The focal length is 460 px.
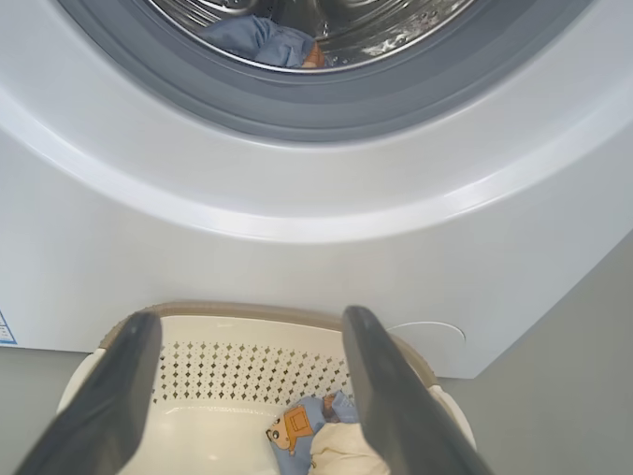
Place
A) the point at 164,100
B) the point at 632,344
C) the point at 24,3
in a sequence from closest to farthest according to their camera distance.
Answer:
the point at 24,3 < the point at 164,100 < the point at 632,344

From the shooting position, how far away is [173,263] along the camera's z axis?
14.03 inches

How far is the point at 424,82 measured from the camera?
293mm

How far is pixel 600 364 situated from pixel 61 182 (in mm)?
663

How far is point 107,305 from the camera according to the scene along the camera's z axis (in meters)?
0.389

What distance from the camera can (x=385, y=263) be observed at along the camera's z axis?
0.383 metres

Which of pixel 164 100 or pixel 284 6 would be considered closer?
pixel 164 100

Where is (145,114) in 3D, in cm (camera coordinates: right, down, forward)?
(-10.4, -7.5, 27.4)

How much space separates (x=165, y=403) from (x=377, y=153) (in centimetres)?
31.7

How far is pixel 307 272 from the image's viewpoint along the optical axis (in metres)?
0.384

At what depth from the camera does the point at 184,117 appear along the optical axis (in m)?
0.279

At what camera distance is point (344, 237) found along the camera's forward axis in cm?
35.7

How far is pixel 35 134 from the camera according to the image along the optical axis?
0.263 meters

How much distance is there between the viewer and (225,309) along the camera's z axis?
39.6cm

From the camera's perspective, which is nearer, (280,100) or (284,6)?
(280,100)

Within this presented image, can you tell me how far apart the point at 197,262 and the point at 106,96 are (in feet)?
0.474

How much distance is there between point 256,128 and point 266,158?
2.4cm

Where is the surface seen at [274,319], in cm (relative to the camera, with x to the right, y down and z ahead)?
(-3.8, 7.3, 41.2)

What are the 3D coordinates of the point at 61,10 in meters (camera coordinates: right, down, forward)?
(-0.130, -0.116, 0.223)

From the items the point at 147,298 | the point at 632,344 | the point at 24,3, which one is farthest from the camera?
the point at 632,344

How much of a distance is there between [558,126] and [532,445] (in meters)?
0.377

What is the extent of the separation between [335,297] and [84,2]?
0.290 m

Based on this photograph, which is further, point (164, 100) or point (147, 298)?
point (147, 298)
